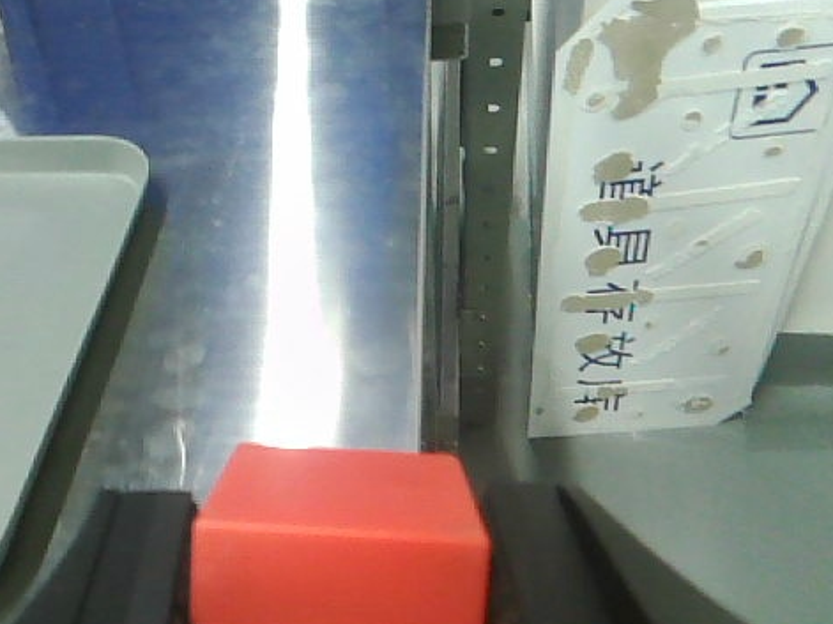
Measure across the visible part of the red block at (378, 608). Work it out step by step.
Physical span ~ 3.2 cm
Endpoints: (190, 602), (487, 613)
Span in pixels = sqrt((487 - 190)**2 + (613 - 602)**2) = 297 px
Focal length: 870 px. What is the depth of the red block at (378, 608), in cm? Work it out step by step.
Distance = focal length * physical span / span in pixels = 870 * 3.2 / 297 = 9.4 cm
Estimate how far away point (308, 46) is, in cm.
48.1
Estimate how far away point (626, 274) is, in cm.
98.1
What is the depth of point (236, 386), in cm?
31.6
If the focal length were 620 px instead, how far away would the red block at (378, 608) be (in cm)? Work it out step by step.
Distance = focal length * physical span / span in pixels = 620 * 3.2 / 297 = 6.7 cm
